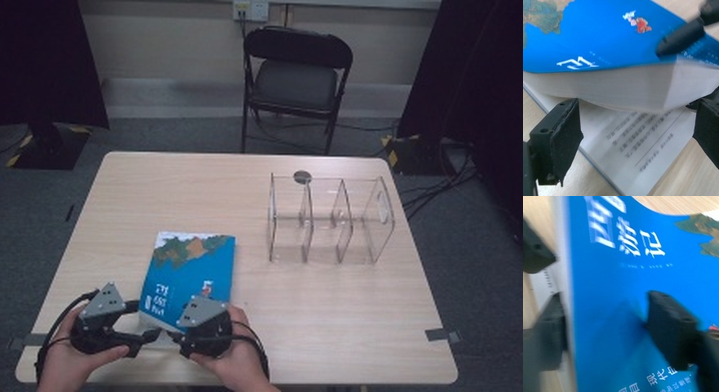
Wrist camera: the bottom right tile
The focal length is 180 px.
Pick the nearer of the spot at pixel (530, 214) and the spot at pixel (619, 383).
spot at pixel (619, 383)
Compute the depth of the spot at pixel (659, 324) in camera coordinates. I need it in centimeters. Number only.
8.6
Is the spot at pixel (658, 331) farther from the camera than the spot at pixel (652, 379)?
Nope.
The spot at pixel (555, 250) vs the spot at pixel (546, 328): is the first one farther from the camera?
Yep.
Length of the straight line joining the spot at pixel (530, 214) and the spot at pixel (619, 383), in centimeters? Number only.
22.2
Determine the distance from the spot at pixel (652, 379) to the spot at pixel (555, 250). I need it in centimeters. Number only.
15.4
